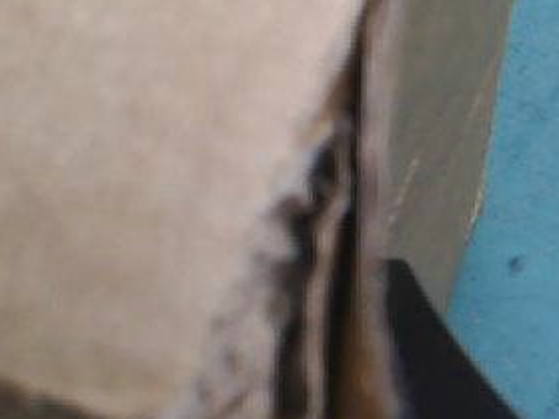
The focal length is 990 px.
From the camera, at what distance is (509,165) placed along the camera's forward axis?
25.1 centimetres

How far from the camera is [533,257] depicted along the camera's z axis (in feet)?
0.801

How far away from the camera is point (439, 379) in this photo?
0.093 metres

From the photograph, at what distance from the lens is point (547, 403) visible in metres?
0.235

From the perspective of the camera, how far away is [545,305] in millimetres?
241
